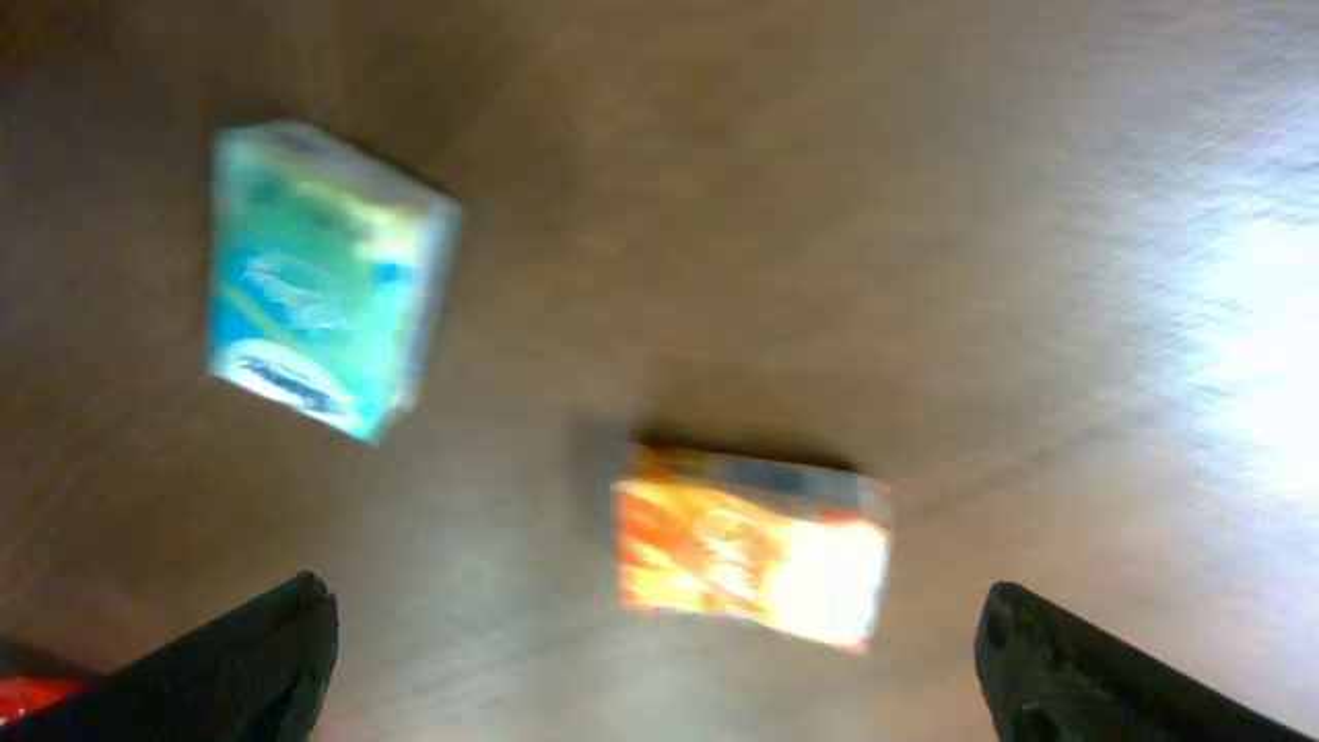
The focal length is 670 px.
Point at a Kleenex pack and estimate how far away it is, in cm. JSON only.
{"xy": [336, 233], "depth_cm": 15.9}
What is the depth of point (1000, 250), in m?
0.17
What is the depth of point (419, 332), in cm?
20.7
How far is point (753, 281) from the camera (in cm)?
18.1
